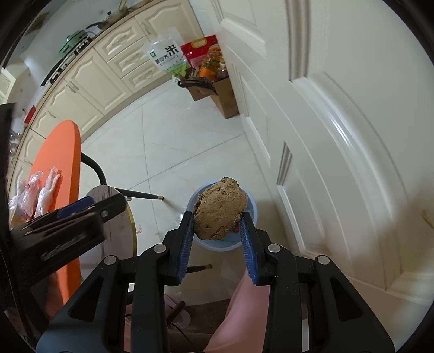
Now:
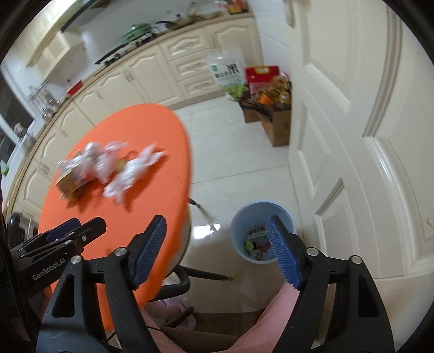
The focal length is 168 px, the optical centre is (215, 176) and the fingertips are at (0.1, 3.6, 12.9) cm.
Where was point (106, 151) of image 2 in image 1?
[27, 186]
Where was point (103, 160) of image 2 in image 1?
[24, 197]
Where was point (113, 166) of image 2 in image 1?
[32, 199]
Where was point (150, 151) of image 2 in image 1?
[51, 176]
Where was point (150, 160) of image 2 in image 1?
[51, 185]
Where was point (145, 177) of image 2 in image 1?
[51, 203]
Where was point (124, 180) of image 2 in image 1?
[38, 211]
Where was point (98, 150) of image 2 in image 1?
[24, 186]
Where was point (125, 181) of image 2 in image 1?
[39, 212]
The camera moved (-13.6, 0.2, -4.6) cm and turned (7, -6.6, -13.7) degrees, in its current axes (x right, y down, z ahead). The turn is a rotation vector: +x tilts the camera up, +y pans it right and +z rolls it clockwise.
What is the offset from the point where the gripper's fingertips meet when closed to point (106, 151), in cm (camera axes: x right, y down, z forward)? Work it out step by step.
In image 1: (27, 186)
Lens distortion: too large to triangulate
Estimated depth ~ 23.7 cm
Right of the camera ~ -18.2 cm
Down from the camera ~ -4.0 cm
Offset = (right, down, depth) - fingertips = (-18.2, -4.0, 23.7) - (0.1, 3.6, 12.9) = (-18.3, -7.6, 10.8) cm
Between the fingers? no
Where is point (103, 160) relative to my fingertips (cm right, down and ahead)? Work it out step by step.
In image 1: (24, 197)
Lens distortion: too large to triangulate
Estimated depth ~ 22.0 cm
Right of the camera ~ -17.3 cm
Down from the camera ~ -2.4 cm
Offset = (right, down, depth) - fingertips = (-17.3, -2.4, 22.0) - (0.1, 3.6, 12.9) = (-17.4, -6.0, 9.1) cm
Between the fingers? no
